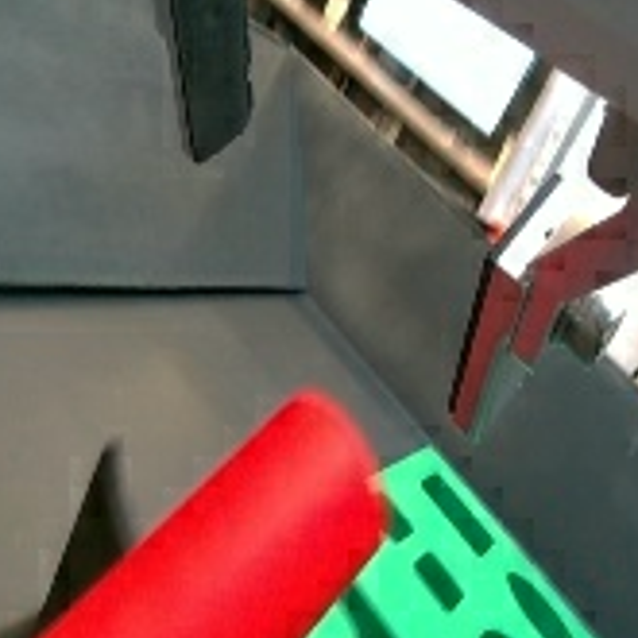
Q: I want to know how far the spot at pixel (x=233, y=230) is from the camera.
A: 0.562m or so.
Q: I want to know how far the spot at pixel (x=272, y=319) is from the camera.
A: 0.569m or so.
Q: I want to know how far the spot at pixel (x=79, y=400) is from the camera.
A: 0.343m or so.
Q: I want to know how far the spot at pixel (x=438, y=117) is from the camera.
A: 2.254m or so.
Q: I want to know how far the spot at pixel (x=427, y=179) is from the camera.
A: 0.617m or so.
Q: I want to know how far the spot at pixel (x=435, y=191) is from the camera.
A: 0.613m or so.
